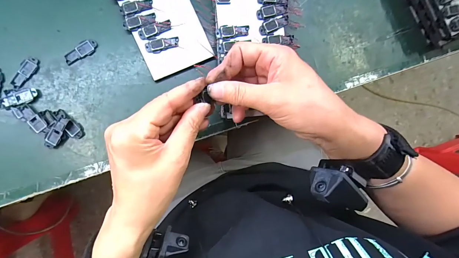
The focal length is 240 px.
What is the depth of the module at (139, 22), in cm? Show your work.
Opposite edges: (123, 26), (155, 15)
Physical span ≈ 4.0 cm
Span in the image = √((155 − 123)² + (26 − 15)²) = 34 px
Distance from the camera = focal length × physical span ÷ span in the image = 240 × 4.0 ÷ 34 = 28.2 cm
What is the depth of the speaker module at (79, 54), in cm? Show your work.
Opposite edges: (65, 59), (97, 43)
Physical span ≈ 4.2 cm
Span in the image = √((97 − 65)² + (59 − 43)²) = 36 px
Distance from the camera = focal length × physical span ÷ span in the image = 240 × 4.2 ÷ 36 = 28.0 cm
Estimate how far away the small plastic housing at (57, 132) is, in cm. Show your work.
Opposite edges: (62, 118), (49, 147)
Physical span ≈ 3.7 cm
Span in the image = √((62 − 49)² + (147 − 118)²) = 32 px
Distance from the camera = focal length × physical span ÷ span in the image = 240 × 3.7 ÷ 32 = 27.8 cm
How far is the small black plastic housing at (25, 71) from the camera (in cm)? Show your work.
Opposite edges: (11, 84), (37, 59)
Physical span ≈ 4.1 cm
Span in the image = √((37 − 11)² + (84 − 59)²) = 36 px
Distance from the camera = focal length × physical span ÷ span in the image = 240 × 4.1 ÷ 36 = 27.3 cm
